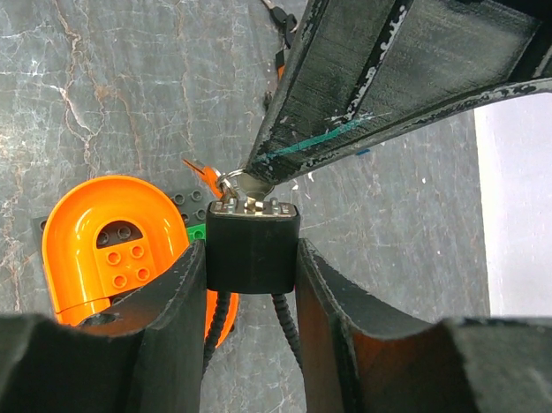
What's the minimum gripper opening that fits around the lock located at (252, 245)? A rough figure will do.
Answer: It measures about 3 cm.
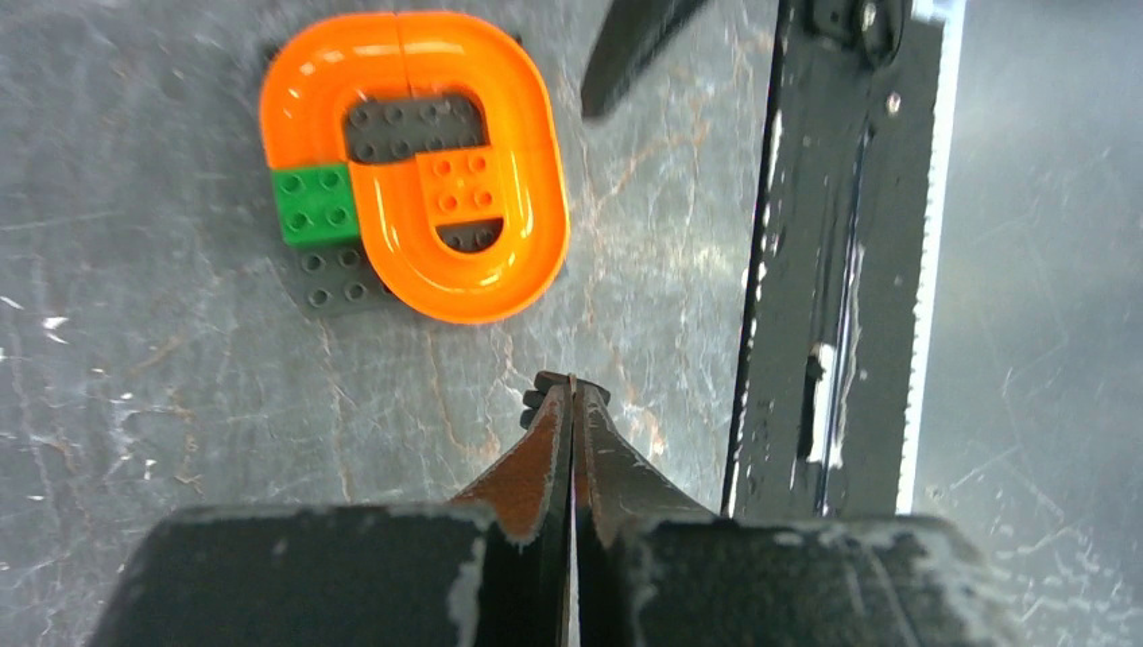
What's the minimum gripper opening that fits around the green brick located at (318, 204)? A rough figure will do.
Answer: It measures about 3 cm.
